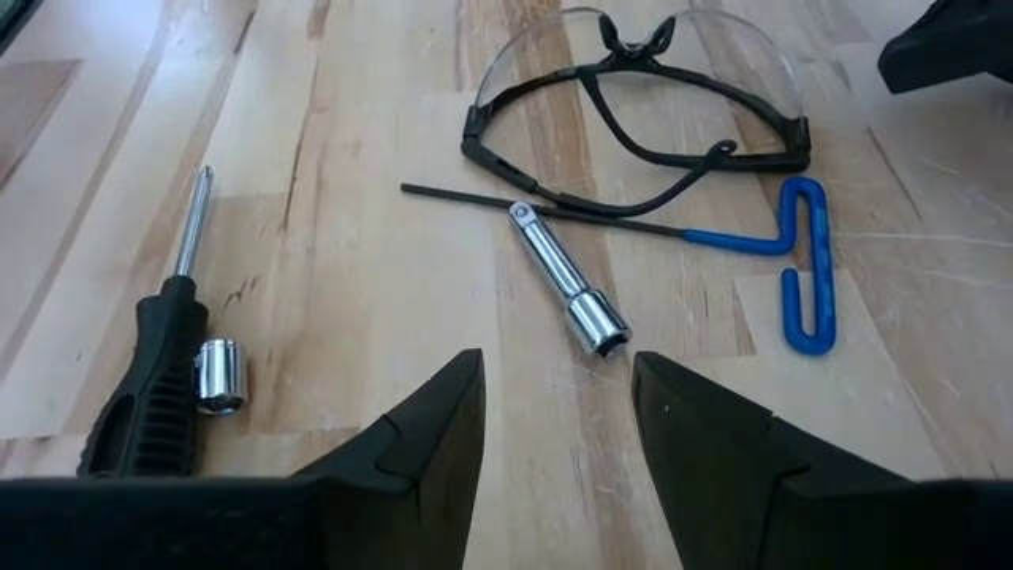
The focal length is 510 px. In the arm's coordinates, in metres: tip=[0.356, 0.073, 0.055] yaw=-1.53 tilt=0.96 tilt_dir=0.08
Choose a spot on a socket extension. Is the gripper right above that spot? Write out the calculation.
Socket extension: at (569, 298)
Going straight down, the gripper lands at: (558, 456)
Error right in the picture ≈ 0.006 m
Error up in the picture ≈ 0.053 m
Picture right, in the arm's axes = (cos(yaw), sin(yaw)) = (cos(-1.53), sin(-1.53)) = (0.041, -0.999)
Picture up, in the arm's axes = (-sin(yaw), cos(yaw)) = (0.999, 0.041)
Move = error right · picture right + error up · picture up = 0.006 · (0.041, -0.999) + 0.053 · (0.999, 0.041) = (0.053, -0.004) m
Target = tip + move = (0.356, 0.073) + (0.053, -0.004) = (0.409, 0.069) m
Length of the move = √(0.053² + (-0.004)²) = 0.053 m
Lined up (within 0.02 m)? 0.053 ≥ 0.02, so no
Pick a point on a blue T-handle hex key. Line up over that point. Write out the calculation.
Blue T-handle hex key: at (822, 266)
Going straight down, the gripper lands at: (558, 456)
Error right in the picture ≈ 0.100 m
Error up in the picture ≈ 0.066 m
Picture right, in the arm's axes = (cos(yaw), sin(yaw)) = (cos(-1.53), sin(-1.53)) = (0.041, -0.999)
Picture up, in the arm's axes = (-sin(yaw), cos(yaw)) = (0.999, 0.041)
Move = error right · picture right + error up · picture up = 0.100 · (0.041, -0.999) + 0.066 · (0.999, 0.041) = (0.070, -0.097) m
Target = tip + move = (0.356, 0.073) + (0.070, -0.097) = (0.426, -0.024) m
Length of the move = √(0.070² + (-0.097)²) = 0.120 m
Already lined up (within 0.02 m)? 0.120 ≥ 0.02, so no
